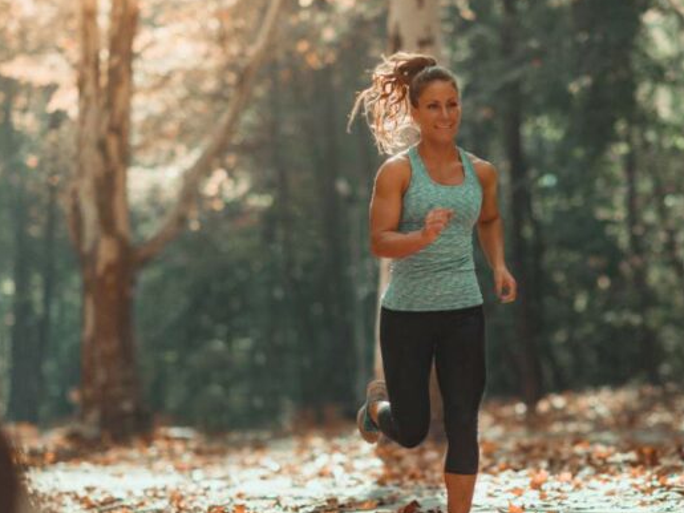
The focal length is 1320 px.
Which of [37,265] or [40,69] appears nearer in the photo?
[40,69]

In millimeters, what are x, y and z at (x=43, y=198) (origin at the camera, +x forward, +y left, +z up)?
(44432, 9862, 1905)

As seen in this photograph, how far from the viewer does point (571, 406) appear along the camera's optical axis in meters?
25.8

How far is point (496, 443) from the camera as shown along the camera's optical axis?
16.4m

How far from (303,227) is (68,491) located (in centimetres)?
2347

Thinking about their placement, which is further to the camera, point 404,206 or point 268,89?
point 268,89

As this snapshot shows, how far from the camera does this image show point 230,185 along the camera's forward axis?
3419 centimetres

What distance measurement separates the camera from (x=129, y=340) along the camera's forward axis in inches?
789

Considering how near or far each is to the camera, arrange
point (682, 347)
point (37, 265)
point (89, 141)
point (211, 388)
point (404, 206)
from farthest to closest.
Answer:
point (37, 265)
point (211, 388)
point (682, 347)
point (89, 141)
point (404, 206)

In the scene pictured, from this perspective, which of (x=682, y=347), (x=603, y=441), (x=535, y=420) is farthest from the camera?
(x=682, y=347)

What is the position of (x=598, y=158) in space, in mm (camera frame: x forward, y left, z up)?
(26219, -5128, 1957)

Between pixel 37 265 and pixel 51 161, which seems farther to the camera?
pixel 37 265

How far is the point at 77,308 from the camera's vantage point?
179 ft

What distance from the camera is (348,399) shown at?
32.9 m

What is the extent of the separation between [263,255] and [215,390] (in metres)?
4.72

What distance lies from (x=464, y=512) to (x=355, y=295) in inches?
1077

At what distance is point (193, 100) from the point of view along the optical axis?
28154 mm

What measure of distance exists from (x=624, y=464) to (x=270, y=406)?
28.3 metres

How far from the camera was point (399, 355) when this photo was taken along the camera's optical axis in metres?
6.23

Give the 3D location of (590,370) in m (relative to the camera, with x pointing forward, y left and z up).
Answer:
(33.19, -6.30, -2.88)

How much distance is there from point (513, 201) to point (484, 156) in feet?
17.3

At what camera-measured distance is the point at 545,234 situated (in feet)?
100

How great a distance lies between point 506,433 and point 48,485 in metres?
9.54
